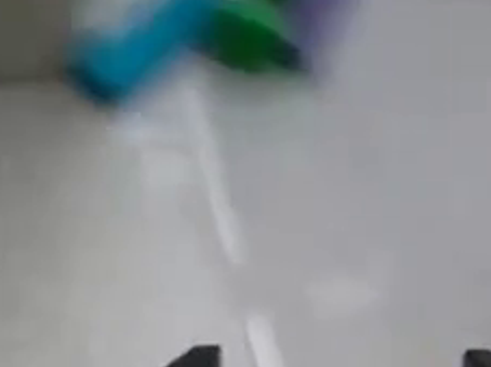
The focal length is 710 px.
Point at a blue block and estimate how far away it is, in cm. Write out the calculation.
Position in the image: (122, 57)
Opposite edges: (130, 16), (168, 63)
Size in pixels = sqrt((168 - 130)**2 + (63 - 16)**2) = 60 px
Real size ~ 2.6 cm
Distance from the camera = focal length * real size / size in pixels = 710 * 2.6 / 60 = 30.8 cm
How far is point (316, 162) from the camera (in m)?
0.32
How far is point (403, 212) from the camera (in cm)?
31.6
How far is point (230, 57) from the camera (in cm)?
32.8
